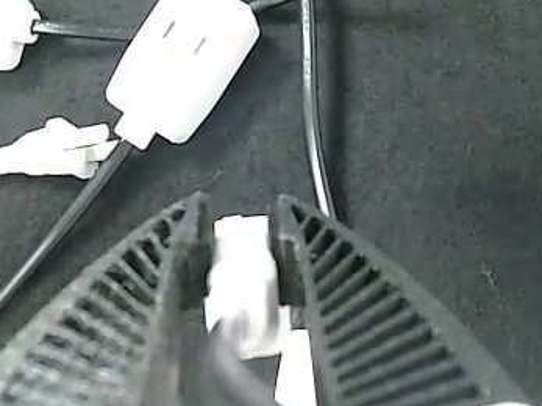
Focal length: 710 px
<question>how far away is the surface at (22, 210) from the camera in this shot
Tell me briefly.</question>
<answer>24.0 cm.</answer>
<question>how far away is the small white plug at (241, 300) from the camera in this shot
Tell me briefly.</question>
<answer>12.0 cm.</answer>
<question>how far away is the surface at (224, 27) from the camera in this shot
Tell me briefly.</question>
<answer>21.6 cm.</answer>
